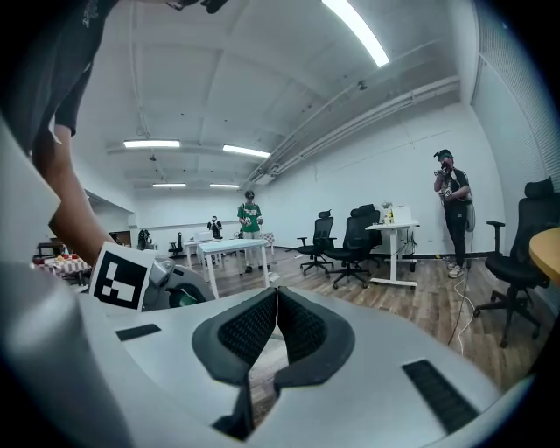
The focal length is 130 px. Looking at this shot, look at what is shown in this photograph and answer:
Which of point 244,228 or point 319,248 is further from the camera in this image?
point 244,228

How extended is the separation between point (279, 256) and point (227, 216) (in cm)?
339.0

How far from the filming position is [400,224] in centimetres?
116.3

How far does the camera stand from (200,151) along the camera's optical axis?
129.31 inches

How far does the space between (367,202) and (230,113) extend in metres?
3.70

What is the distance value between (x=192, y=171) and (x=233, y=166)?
1660 mm

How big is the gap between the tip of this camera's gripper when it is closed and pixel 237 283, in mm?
2344

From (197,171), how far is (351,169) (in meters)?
5.25

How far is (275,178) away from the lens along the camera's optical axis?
17.016 feet

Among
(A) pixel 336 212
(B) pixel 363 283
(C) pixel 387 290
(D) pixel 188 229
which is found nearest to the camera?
(C) pixel 387 290

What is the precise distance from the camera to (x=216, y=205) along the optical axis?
5625mm

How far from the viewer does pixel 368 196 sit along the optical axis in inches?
95.58

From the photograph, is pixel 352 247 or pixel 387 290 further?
pixel 352 247

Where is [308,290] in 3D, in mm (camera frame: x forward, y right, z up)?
(1635, 400, -928)

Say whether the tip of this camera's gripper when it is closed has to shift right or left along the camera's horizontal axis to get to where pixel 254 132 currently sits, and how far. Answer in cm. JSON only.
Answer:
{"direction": "left", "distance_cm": 68.7}

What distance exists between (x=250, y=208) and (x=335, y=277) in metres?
2.09

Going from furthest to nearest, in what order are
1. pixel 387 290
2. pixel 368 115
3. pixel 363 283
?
pixel 368 115 → pixel 363 283 → pixel 387 290

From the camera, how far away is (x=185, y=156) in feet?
11.43

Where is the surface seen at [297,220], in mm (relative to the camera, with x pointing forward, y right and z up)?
(4352, 609, 15)

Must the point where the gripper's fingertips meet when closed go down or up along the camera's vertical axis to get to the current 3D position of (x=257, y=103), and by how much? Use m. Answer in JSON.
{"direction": "up", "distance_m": 2.712}

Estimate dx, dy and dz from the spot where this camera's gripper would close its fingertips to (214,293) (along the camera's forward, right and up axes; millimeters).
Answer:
(1225, -737, -788)

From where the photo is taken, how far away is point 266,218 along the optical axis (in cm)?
587.2

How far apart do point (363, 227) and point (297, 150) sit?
3.19 metres

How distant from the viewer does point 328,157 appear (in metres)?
3.17

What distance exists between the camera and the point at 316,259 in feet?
7.81

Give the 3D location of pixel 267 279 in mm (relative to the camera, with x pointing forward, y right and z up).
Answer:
(1746, -160, -814)

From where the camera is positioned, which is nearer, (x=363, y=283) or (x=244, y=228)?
(x=363, y=283)
